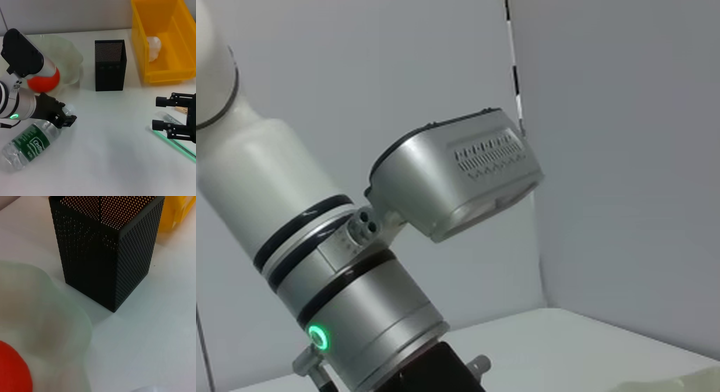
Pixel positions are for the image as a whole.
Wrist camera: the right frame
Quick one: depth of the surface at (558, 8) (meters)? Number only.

0.891

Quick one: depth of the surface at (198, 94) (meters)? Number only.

0.408

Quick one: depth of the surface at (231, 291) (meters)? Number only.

0.874

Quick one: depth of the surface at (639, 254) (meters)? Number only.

0.854

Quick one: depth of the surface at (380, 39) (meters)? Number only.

0.917

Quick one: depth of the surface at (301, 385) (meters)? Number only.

0.853

